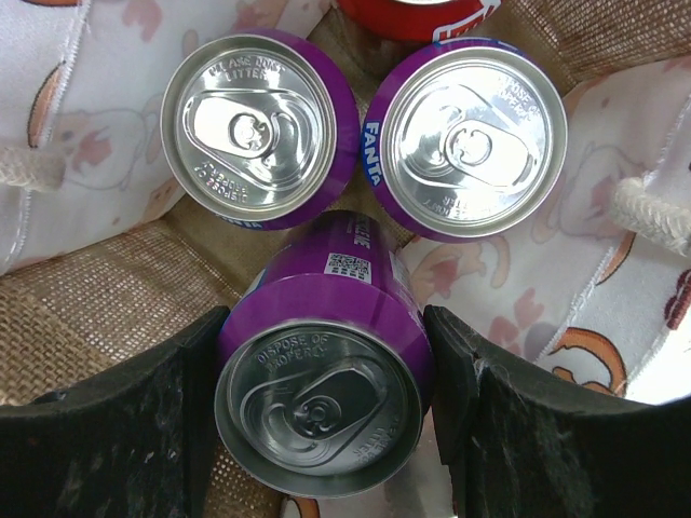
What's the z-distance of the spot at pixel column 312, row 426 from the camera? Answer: 10.9 cm
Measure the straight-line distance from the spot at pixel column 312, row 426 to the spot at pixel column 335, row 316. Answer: 3.0 cm
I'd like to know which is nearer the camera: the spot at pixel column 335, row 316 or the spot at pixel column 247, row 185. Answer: The spot at pixel column 335, row 316
